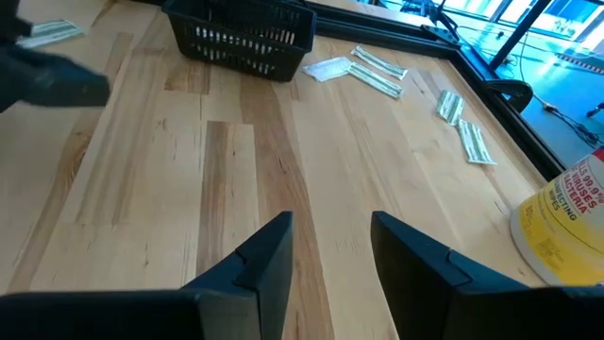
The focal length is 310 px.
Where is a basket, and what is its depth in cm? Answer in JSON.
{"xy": [250, 36], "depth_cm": 31.9}
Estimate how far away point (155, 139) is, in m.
0.262
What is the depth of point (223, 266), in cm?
6.6
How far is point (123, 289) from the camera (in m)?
0.182
